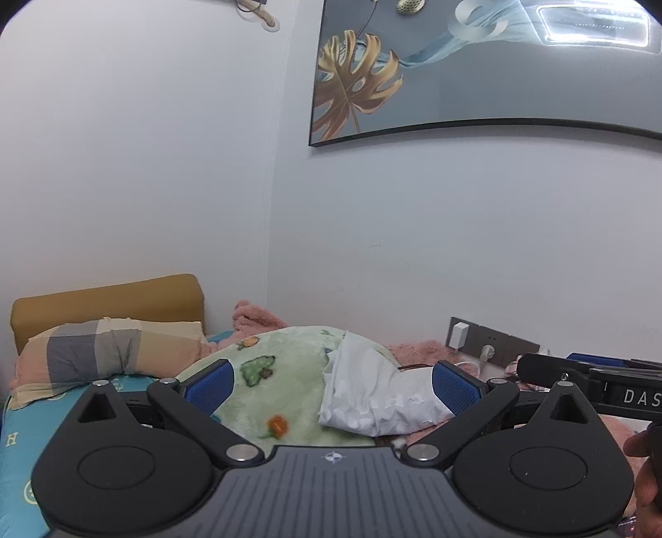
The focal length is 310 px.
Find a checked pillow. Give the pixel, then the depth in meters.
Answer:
(99, 352), 0.718 meters

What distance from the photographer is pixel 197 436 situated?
0.063 metres

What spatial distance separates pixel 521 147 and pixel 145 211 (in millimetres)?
1344

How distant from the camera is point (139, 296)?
1058 millimetres

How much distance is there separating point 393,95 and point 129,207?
43.34 inches

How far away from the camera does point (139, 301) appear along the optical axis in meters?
1.046

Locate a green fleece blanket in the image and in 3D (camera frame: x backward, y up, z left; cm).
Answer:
(281,373), at (-58.9, -17.2, 10.8)

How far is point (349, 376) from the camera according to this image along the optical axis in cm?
53.6

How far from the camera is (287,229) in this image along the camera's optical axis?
1.357 meters

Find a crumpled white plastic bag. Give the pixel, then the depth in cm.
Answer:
[372,397], 50.1 cm

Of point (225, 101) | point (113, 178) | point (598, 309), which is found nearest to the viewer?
point (598, 309)

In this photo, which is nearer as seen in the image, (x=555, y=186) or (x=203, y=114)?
(x=555, y=186)

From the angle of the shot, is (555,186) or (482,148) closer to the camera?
(555,186)

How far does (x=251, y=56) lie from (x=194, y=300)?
3.967 ft

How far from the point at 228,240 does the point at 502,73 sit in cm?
126.0

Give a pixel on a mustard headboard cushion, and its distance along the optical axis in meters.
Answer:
(108, 298), 0.977 meters

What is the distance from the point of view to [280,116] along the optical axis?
1.340m

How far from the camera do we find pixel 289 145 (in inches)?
50.76

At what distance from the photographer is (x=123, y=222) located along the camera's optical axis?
105.5cm

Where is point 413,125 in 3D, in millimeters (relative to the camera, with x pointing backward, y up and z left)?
(-728, 432, -206)

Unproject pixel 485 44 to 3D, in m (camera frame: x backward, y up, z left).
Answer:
(-0.500, 0.580, -0.356)
